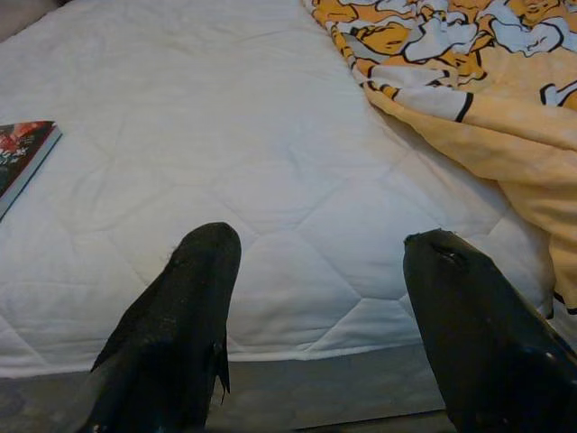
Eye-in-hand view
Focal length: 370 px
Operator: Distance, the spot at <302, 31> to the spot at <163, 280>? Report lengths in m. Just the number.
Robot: 0.761
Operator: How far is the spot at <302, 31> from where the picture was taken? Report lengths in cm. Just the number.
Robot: 72.7
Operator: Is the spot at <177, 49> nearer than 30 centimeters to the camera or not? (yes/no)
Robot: no
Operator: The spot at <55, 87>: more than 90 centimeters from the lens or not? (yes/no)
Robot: no
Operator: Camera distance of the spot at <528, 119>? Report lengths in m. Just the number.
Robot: 0.324
